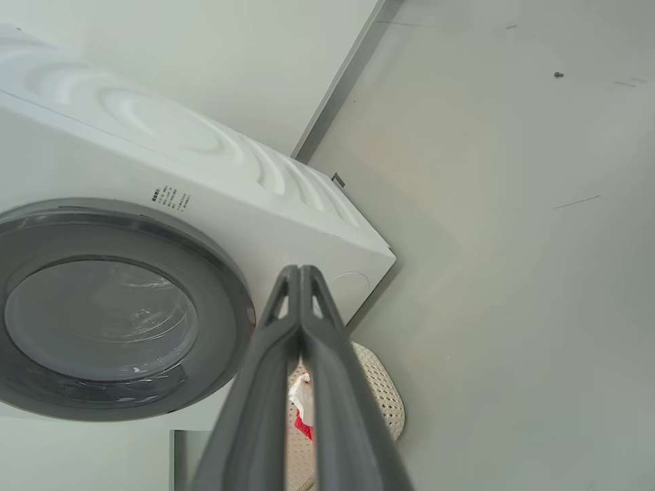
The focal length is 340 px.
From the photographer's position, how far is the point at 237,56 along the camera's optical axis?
0.743 metres

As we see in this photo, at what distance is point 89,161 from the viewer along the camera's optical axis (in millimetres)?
315

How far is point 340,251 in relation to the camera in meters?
0.466

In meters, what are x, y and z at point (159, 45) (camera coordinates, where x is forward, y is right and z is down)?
(0.673, -0.357, -0.428)

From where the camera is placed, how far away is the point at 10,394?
38.6 centimetres

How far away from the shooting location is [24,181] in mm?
303

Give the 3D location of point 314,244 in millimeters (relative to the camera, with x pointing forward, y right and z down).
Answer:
(446, -18, -1)

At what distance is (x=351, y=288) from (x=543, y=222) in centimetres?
26.8

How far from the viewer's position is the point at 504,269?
1.557 ft

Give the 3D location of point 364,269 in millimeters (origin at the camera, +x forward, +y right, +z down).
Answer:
(497, 52, 35)

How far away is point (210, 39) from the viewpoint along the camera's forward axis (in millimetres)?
703

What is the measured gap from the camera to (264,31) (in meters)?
0.740

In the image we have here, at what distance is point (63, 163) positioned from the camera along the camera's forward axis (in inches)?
12.10
